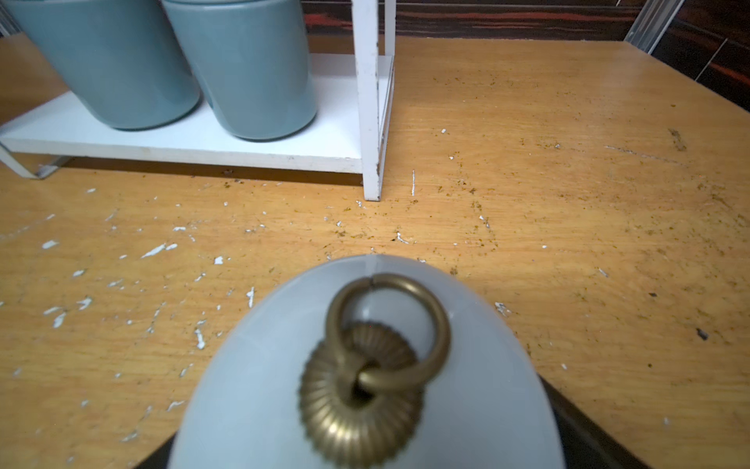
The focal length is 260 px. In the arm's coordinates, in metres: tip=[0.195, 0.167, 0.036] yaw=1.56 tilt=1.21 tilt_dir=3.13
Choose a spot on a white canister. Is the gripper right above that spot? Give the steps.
White canister: at (264, 385)
Spot straight below the gripper: (381, 406)
Offset right in the image ≈ -0.025 m
Offset up in the image ≈ -0.012 m (measured in the arm's xy plane; from this camera angle, the point appears above the landing spot)
Image right, in the arm's axes = (cos(yaw), sin(yaw)) = (cos(1.56), sin(1.56)) = (0.011, 1.000)
Image up, in the arm's axes = (-sin(yaw), cos(yaw)) = (-1.000, 0.011)
Move = offset right × image right + offset up × image up = -0.025 × (0.011, 1.000) + (-0.012) × (-1.000, 0.011) = (0.012, -0.025) m
Target = tip + move = (0.195, 0.167) + (0.012, -0.025) = (0.207, 0.142) m
Length of the move = √(0.012² + (-0.025)²) = 0.028 m
Lined up (within 0.02 m)? 0.028 ≥ 0.02, so no
